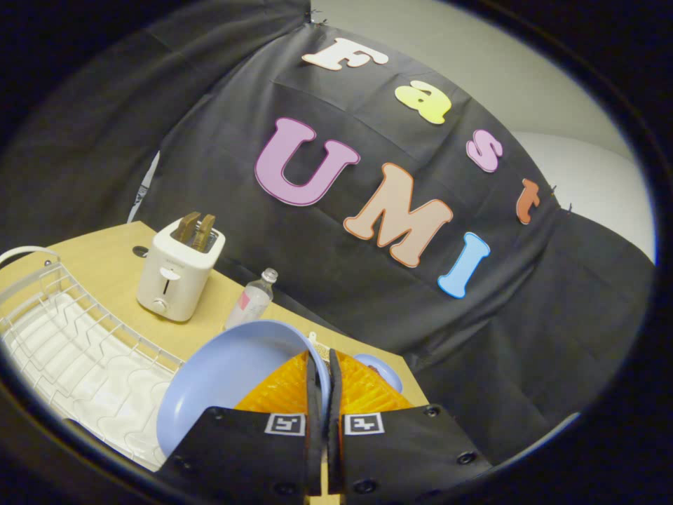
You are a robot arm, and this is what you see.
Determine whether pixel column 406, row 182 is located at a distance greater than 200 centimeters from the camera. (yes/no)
No

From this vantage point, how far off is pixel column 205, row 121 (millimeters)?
Somewhere near 605 millimeters.

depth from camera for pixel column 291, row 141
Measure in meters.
0.691 meters or so.

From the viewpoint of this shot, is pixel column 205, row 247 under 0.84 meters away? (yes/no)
Yes

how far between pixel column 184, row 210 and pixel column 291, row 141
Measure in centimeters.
47.1 centimeters or so.

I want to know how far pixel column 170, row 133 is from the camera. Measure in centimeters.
It's roughly 56.8 centimeters from the lens.

